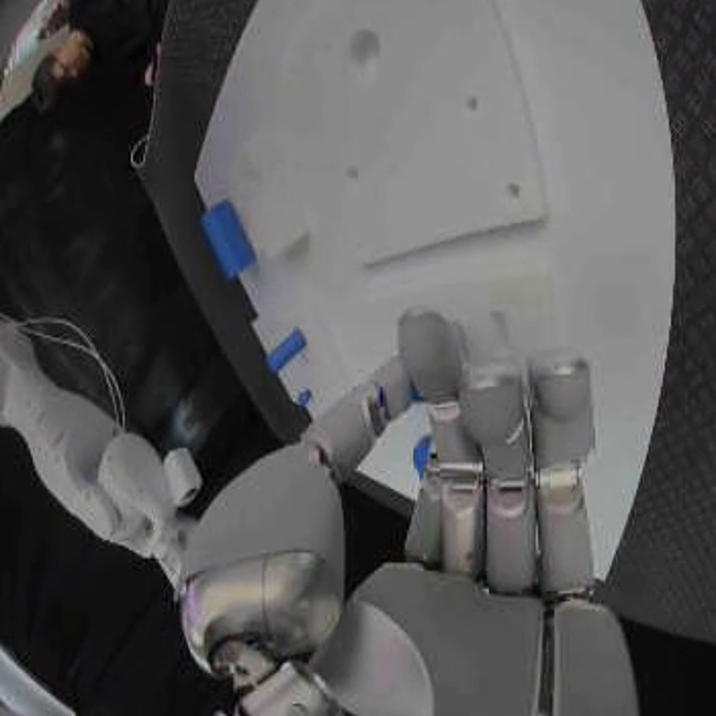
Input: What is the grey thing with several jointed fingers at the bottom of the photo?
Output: A robot hand
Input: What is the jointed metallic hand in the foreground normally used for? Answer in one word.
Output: Grasping
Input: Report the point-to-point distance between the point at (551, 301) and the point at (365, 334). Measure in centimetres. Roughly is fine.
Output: From the point at (551, 301) to the point at (365, 334) it is 13 centimeters.
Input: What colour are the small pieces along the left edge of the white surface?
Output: Blue
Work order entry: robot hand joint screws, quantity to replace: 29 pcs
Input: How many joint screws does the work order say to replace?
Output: 29 pcs
